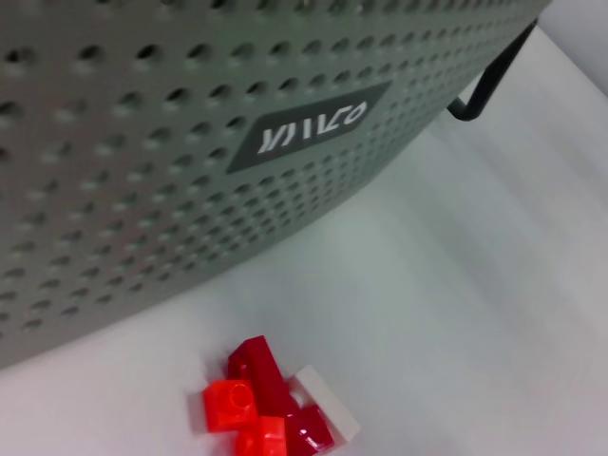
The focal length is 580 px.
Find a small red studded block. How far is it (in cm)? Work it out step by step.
Pixel: (231, 410)
Opposite edges: (225, 380), (234, 430)
Span in pixels = sqrt((234 - 225)^2 + (430 - 380)^2) = 51 px
Actual span ≈ 1.7 cm
Distance from the camera = focal length * actual span / span in pixels = 580 * 1.7 / 51 = 19.3 cm
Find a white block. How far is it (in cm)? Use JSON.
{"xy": [309, 389], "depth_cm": 21.6}
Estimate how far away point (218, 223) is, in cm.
17.3
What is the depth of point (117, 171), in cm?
11.6
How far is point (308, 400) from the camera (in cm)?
21.6
